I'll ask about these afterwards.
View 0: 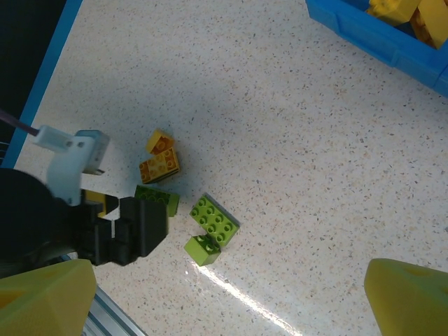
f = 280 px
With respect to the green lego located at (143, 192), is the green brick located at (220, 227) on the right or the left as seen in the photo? Right
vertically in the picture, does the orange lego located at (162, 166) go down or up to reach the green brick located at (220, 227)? Down
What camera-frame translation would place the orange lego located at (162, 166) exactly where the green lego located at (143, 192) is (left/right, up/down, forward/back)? 2.9 centimeters to the left / 3.7 centimeters down / 0.8 centimeters forward
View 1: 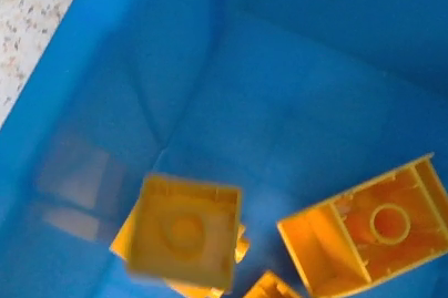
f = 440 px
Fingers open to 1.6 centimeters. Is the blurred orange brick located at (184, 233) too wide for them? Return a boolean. True
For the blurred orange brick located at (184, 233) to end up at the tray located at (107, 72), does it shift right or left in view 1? Left
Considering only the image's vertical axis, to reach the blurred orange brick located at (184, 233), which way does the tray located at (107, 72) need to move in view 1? Down
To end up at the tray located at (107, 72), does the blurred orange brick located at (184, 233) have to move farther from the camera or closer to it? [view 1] Closer
